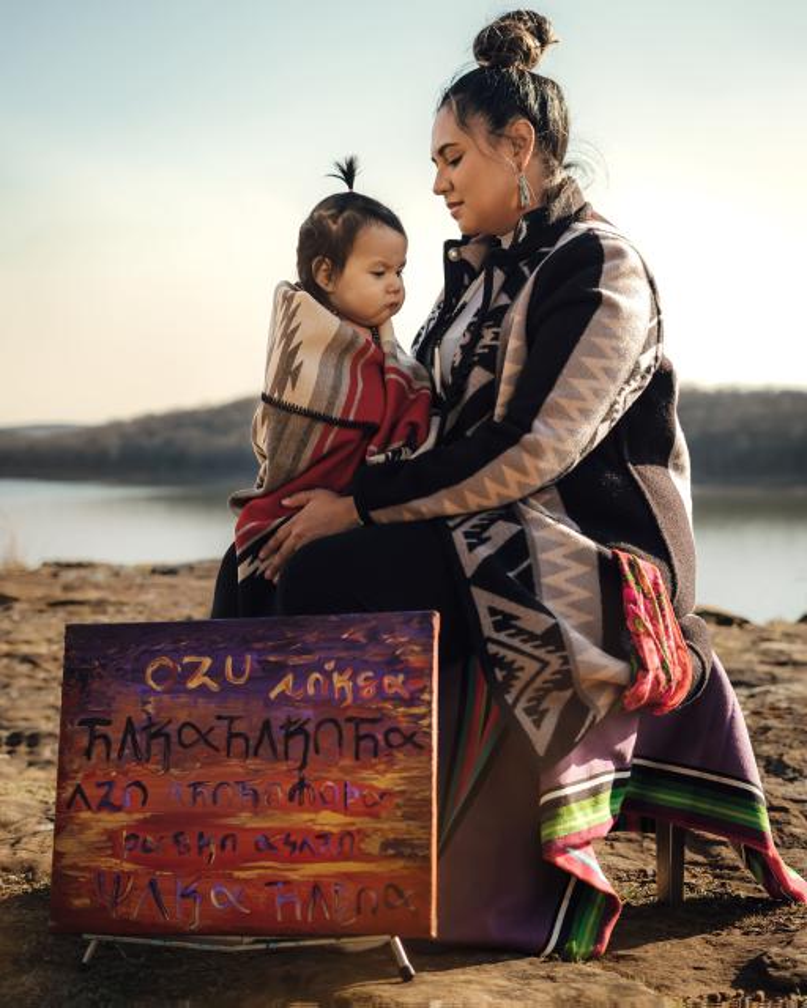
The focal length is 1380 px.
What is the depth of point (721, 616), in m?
7.848
